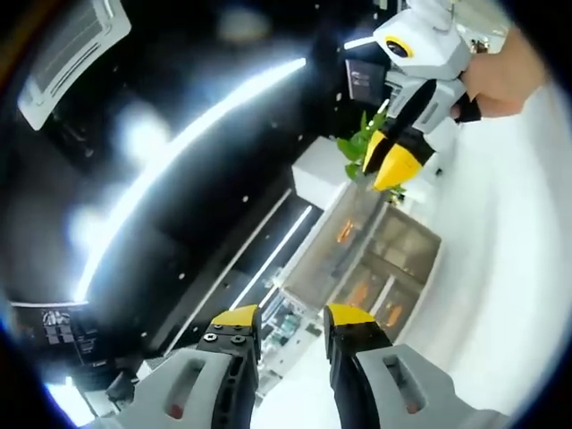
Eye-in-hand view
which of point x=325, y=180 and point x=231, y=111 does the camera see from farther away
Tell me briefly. Point x=325, y=180 is deeper.
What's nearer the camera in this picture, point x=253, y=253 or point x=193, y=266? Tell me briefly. Point x=193, y=266 sits closer.
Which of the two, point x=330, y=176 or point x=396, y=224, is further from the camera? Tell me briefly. Point x=330, y=176 sits farther back.
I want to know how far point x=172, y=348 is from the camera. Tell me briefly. That's 9.9 ft.
